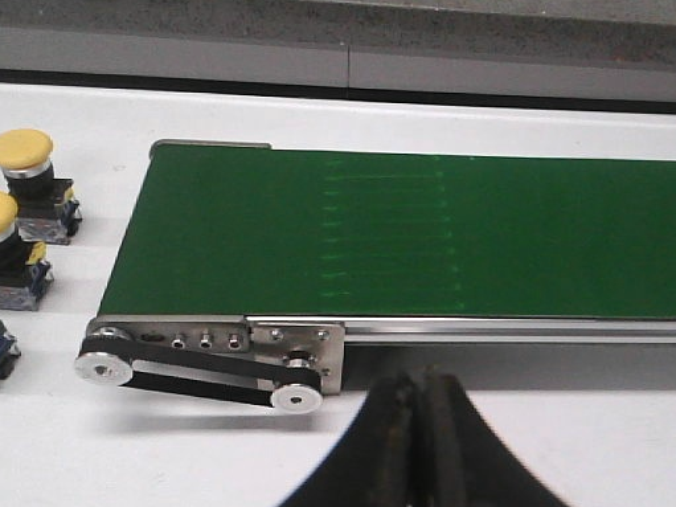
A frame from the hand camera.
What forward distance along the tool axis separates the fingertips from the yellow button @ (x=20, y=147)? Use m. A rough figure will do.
For the fingertips to be even with the yellow button @ (x=20, y=147), the arm must advance 0.32 meters.

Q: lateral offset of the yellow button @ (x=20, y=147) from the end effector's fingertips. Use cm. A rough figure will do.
To be in line with the yellow button @ (x=20, y=147), the fingertips should slide 24 centimeters left.

